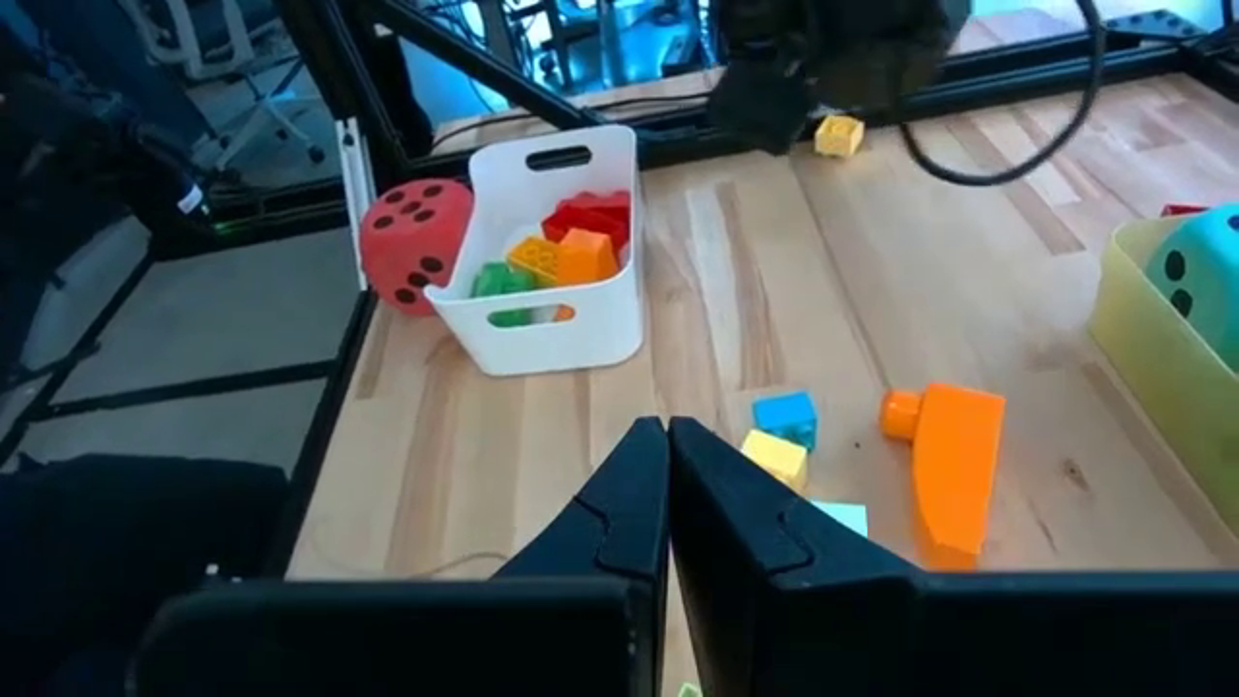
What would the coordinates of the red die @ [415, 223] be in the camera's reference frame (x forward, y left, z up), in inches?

18.2, 5.7, 3.5

